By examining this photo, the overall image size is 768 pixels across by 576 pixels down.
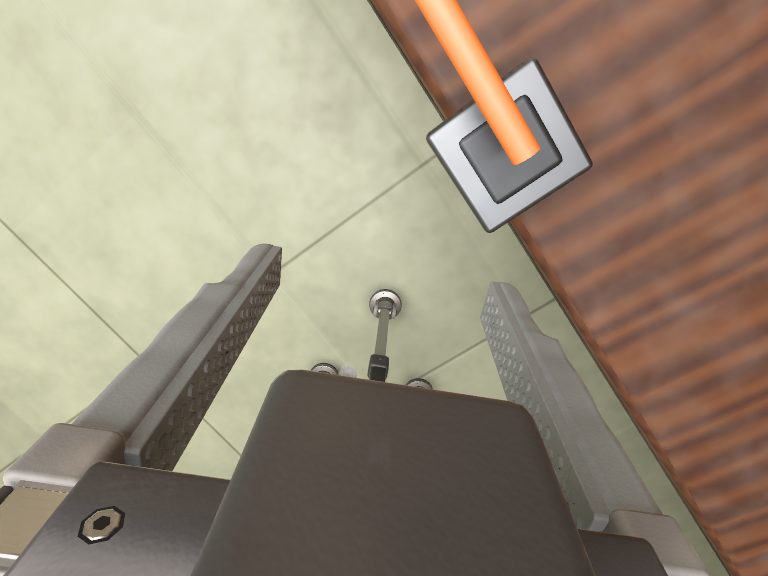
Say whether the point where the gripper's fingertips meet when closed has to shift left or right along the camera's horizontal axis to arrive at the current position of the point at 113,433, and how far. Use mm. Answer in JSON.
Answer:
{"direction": "left", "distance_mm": 46}

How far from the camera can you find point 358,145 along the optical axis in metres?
1.139

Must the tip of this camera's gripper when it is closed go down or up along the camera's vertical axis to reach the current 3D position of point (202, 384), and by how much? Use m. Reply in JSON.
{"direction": "down", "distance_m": 0.024}

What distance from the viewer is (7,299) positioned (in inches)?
53.23

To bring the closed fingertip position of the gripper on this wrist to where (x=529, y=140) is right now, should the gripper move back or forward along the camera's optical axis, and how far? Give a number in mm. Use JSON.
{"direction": "forward", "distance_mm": 105}

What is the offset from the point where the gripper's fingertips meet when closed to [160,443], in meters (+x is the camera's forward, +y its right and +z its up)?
(-0.088, -0.042, -0.031)

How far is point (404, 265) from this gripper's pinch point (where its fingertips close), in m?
1.089

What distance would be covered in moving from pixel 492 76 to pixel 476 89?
0.45 inches

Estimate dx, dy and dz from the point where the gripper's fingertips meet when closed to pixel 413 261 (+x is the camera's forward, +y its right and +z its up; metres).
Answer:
(1.080, 0.086, 0.075)

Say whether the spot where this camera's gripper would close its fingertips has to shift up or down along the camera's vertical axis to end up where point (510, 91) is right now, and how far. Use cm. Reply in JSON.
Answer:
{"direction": "up", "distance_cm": 14.2}

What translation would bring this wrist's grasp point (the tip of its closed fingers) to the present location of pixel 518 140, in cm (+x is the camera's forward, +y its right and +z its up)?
(10.4, 8.6, 9.2)

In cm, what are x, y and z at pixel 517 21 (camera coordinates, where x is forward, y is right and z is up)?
(35.5, 11.1, 22.1)

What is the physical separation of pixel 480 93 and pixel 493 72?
0.045ft

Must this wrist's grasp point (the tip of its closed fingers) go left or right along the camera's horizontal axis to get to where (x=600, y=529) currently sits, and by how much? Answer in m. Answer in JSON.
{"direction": "right", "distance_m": 0.040}

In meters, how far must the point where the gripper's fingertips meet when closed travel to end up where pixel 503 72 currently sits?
0.291

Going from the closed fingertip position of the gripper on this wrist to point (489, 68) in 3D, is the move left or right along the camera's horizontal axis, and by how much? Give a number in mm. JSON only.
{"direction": "right", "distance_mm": 64}

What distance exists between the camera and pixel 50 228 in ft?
4.135

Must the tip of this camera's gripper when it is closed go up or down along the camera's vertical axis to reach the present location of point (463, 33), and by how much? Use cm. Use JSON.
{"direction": "up", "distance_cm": 14.9}

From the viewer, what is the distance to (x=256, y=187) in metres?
1.191

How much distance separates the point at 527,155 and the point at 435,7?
0.104m
